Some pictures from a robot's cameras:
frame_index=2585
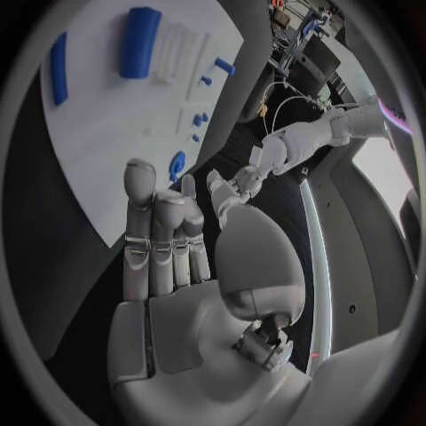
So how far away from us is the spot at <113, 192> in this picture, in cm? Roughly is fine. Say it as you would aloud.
sixteen centimetres
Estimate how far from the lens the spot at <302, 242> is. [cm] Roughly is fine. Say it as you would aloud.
one hundred fifty centimetres
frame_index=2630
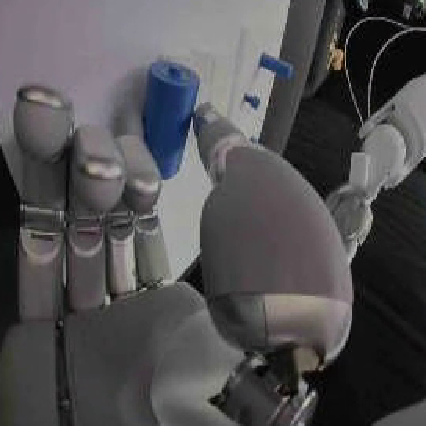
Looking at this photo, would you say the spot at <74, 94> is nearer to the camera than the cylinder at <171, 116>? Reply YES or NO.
YES
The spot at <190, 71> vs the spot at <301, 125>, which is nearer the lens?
the spot at <190, 71>
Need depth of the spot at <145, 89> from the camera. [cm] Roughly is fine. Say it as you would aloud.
thirteen centimetres
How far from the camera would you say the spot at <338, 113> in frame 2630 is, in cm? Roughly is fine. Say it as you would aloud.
two hundred fifty-four centimetres
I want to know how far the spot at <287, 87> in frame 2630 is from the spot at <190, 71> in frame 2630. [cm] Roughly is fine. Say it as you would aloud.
forty-one centimetres
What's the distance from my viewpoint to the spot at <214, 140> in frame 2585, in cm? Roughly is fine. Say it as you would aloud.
fifty-five centimetres
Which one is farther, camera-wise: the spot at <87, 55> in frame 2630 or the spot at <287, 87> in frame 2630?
the spot at <287, 87> in frame 2630
